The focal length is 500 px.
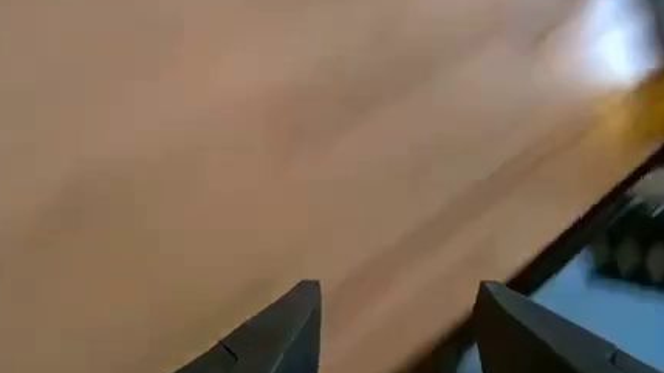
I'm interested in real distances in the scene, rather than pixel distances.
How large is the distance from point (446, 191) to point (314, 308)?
1.121 ft

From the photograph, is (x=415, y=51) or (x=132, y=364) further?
(x=415, y=51)

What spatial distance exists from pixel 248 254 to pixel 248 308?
0.037 metres

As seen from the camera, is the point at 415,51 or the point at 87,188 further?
the point at 415,51

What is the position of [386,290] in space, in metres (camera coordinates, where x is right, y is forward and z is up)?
(0.043, 0.391, -0.082)

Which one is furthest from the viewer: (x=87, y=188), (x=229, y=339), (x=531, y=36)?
(x=531, y=36)

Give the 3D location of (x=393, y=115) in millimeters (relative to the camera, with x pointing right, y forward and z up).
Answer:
(48, 393, 55)

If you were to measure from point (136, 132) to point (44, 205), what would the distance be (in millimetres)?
66

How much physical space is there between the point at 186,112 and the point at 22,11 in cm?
10.0

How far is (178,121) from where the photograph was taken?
317 millimetres

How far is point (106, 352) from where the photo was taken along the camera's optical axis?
0.296m

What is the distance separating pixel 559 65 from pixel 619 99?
99mm

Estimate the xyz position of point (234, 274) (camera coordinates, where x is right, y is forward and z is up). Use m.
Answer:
(-0.065, 0.333, -0.059)

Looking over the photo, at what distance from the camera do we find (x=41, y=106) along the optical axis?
28.2cm

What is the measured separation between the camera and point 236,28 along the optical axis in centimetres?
33.4

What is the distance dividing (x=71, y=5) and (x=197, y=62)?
74mm

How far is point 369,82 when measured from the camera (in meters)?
0.382

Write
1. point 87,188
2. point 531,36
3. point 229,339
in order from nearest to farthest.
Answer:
1. point 229,339
2. point 87,188
3. point 531,36

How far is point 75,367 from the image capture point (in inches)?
11.37

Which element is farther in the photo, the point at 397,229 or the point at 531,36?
the point at 531,36

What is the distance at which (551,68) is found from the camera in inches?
18.73

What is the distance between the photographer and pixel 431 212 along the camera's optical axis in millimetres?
410

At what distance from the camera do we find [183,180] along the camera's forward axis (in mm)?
318
